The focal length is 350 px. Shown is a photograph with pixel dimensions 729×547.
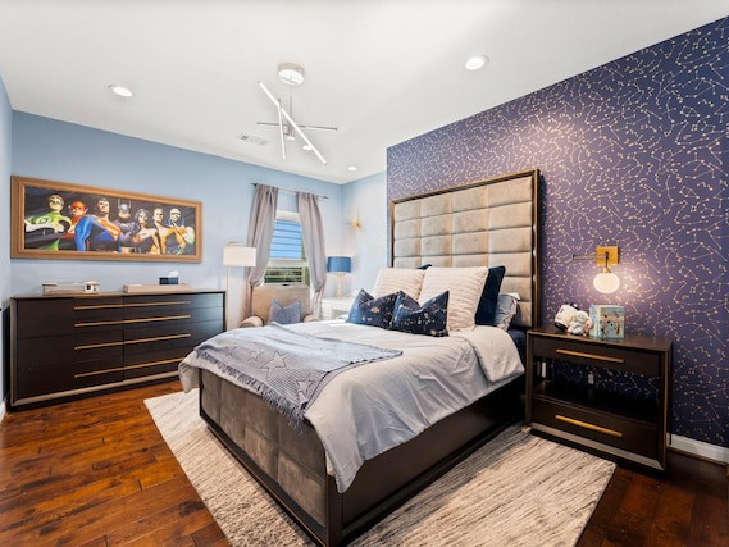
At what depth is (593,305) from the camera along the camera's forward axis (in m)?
2.35

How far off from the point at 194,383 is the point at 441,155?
121 inches

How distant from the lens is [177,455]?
7.41 feet

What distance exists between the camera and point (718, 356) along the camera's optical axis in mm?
2119

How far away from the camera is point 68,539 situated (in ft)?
5.10

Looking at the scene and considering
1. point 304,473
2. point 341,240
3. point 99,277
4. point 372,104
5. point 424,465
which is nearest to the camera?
point 304,473

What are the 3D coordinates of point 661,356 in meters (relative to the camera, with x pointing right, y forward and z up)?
(1.66, 1.95, -0.46)

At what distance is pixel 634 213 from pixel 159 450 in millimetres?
3580

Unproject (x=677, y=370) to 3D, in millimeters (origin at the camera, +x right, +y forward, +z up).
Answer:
(2030, 2273, -632)

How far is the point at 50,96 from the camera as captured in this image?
121 inches

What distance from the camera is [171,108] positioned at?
3.28m

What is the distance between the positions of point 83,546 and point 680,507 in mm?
2752

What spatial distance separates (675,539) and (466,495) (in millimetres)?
873

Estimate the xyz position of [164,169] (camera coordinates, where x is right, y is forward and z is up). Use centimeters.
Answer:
(-232, 415, 121)

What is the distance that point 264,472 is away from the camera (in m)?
1.88

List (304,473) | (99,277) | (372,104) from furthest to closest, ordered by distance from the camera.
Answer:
(99,277), (372,104), (304,473)

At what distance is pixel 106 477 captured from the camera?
2027mm

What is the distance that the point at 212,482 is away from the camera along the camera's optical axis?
77.6 inches

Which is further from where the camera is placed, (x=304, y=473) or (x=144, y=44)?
(x=144, y=44)

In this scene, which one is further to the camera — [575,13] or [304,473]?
[575,13]

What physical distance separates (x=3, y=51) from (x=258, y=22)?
6.13 ft

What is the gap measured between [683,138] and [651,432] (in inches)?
72.0

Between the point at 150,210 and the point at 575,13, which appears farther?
the point at 150,210
